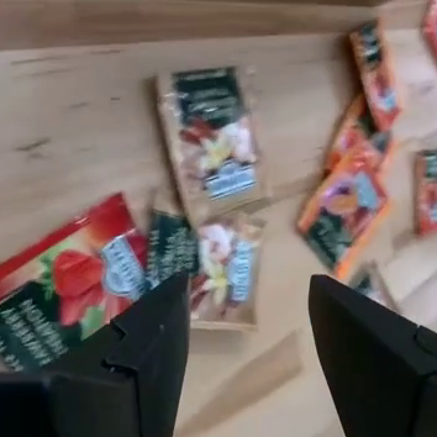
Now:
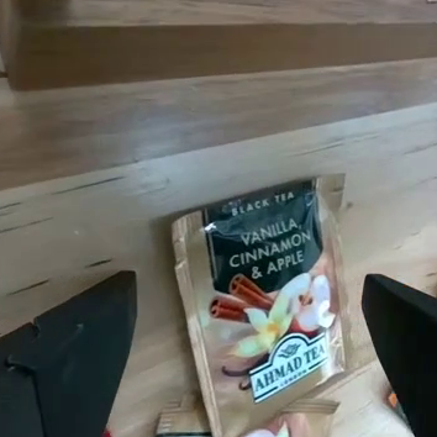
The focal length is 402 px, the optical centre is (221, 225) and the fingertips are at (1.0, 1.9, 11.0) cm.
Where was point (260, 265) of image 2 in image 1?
[207, 113]
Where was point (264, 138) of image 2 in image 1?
[204, 40]
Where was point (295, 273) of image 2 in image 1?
[228, 121]
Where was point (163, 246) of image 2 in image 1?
[151, 93]
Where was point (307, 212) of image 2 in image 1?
[233, 86]
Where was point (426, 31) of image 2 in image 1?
out of view
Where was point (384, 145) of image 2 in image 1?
[278, 56]
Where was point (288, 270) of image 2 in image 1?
[224, 119]
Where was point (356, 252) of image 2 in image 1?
[266, 121]
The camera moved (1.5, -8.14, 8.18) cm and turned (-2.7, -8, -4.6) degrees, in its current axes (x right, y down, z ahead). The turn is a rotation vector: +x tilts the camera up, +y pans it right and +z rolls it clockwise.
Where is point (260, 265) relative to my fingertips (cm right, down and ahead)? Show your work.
Same point in image 1: (207, 113)
Lens distortion: small
Corrected for the turn = (207, 113) rotated by (2.7, 8, 4.6) degrees = (273, 93)
Shift in y = 93 − 265 = -172 px
Pixels from centre = 93 − 225 = -132 px
Depth = (focal length × move down − pixels from centre × move ahead) / shift = (402 × (-8.14) − (-132) × 8.18) / (-172) = (-3272.28 − (-1079.76)) / (-172) = -2192.52 / (-172) = 12.7 cm
Right of the camera = (x − centre x) × depth / focal length = (260 − 221) × 12.7 / 402 = 1.2 cm
Down from the camera = (y − centre y) × depth / focal length = (265 − 225) × 12.7 / 402 = 1.3 cm
From the fingertips = (right, down, depth) − fingertips = (1.2, 1.3, 12.7) − (1.0, 1.9, 11.0) = (0.2, -0.6, 1.7) cm
Between the fingers? no
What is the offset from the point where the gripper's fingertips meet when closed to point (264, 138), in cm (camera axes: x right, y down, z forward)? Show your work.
Same point in image 1: (204, 40)
Lens distortion: small
Corrected for the turn = (204, 40) rotated by (2.7, 8, 4.6) degrees = (277, 17)
Shift in y = 17 − 138 = -121 px
Pixels from centre = 17 − 225 = -208 px
Depth = (focal length × move down − pixels from centre × move ahead) / shift = (402 × (-8.14) − (-208) × 8.18) / (-121) = (-3272.28 − (-1701.44)) / (-121) = -1570.84 / (-121) = 13.0 cm
Right of the camera = (x − centre x) × depth / focal length = (264 − 221) × 13.0 / 402 = 1.4 cm
Down from the camera = (y − centre y) × depth / focal length = (138 − 225) × 13.0 / 402 = -2.8 cm
From the fingertips = (right, down, depth) − fingertips = (1.4, -2.8, 13.0) − (1.0, 1.9, 11.0) = (0.4, -4.7, 2.0) cm
Between the fingers? no
